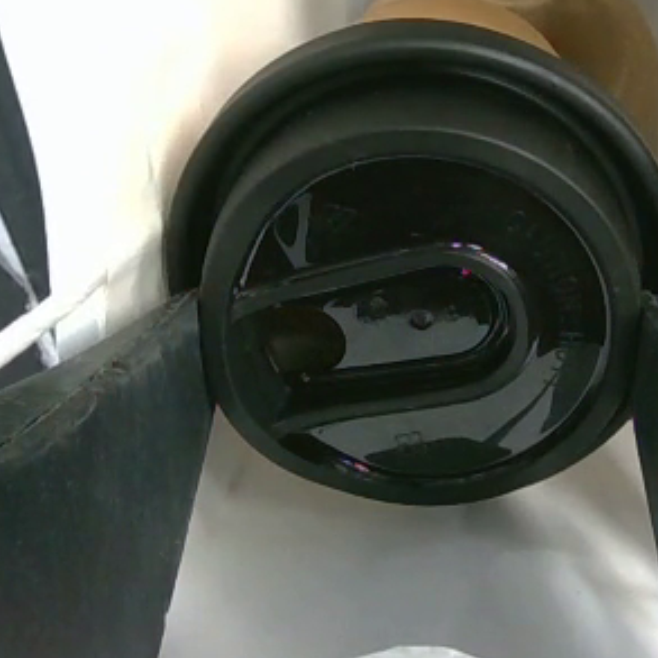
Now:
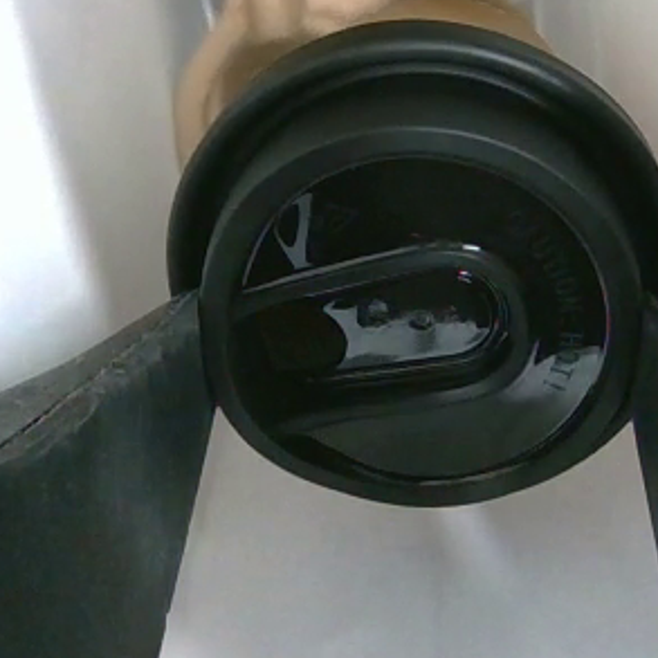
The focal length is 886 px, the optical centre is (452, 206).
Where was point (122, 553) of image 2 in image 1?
on the gripper
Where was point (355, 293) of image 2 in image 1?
moved
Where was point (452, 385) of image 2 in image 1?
moved
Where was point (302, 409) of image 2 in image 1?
moved
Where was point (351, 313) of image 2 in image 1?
moved
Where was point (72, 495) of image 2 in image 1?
on the gripper
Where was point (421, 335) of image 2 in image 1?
moved
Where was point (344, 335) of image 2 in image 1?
moved
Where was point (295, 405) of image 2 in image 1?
moved
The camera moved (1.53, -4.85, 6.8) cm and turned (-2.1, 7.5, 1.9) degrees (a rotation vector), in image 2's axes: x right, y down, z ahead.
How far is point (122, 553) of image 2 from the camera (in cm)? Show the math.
Same point in image 1: it moves with the camera, so can't triangulate
Depth by eye ≈ 10.6 cm
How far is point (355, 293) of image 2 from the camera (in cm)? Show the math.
Same point in image 1: it moved, so can't triangulate
Depth by eye ≈ 13.9 cm
